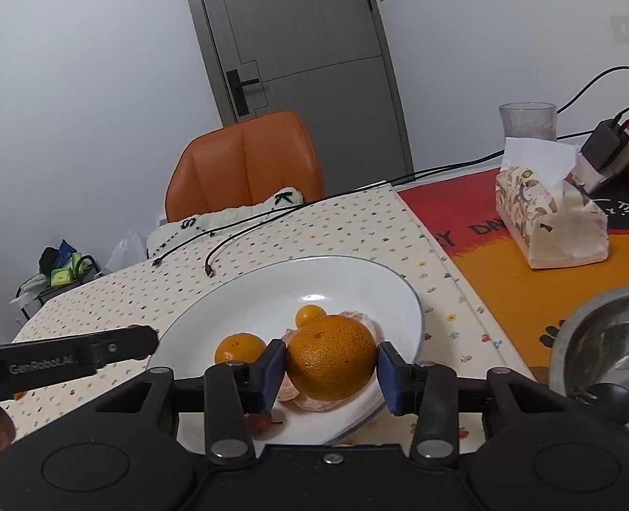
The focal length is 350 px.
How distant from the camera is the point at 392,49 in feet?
4.87

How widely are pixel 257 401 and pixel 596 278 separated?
303 millimetres

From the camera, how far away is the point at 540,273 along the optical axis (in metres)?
0.27

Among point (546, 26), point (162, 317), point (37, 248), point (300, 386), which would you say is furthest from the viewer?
point (37, 248)

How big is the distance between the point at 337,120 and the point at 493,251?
1500 mm

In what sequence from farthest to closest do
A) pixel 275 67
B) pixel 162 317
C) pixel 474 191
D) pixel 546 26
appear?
pixel 275 67 > pixel 546 26 > pixel 474 191 > pixel 162 317

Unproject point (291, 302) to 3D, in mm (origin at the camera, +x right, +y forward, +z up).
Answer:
(-21, 310, -42)

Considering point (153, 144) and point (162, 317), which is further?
point (153, 144)

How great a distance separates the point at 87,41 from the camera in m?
1.29

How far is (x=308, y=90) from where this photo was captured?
1582 mm

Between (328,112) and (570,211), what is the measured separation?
155.4 centimetres

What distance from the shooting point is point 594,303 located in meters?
0.15

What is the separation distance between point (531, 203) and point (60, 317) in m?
0.68

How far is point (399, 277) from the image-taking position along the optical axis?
0.832 feet

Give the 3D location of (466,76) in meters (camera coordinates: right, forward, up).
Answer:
(0.492, 0.974, 0.597)

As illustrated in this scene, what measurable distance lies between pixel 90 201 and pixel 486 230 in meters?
1.97

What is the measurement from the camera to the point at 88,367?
0.443 ft

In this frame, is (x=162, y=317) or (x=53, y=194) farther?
(x=53, y=194)

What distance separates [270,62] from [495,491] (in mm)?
1769

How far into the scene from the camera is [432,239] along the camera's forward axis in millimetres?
366

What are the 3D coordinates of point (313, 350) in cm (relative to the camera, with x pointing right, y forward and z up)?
(-0.1, 12.5, -3.5)

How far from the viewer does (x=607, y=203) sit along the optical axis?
33.1 cm
